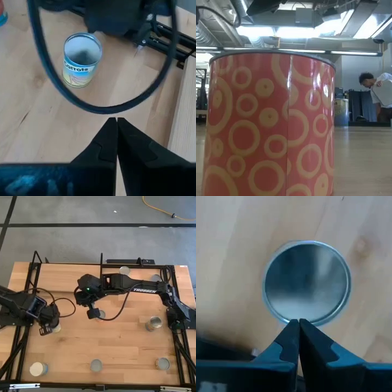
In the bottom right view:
To get the tool pointing straight at the can near x=306, y=282, which way do I go and by how much? Use millimeters. Roughly is fine. Answer in a sentence.
Correction is 10 millimeters to the right and 18 millimeters up.
How far ahead of the fingertips is the can near x=306, y=282, measured along the gripper's pointing direction? Use millimeters. Roughly is fine. Tell me briefly.
38 millimeters in the pointing direction.
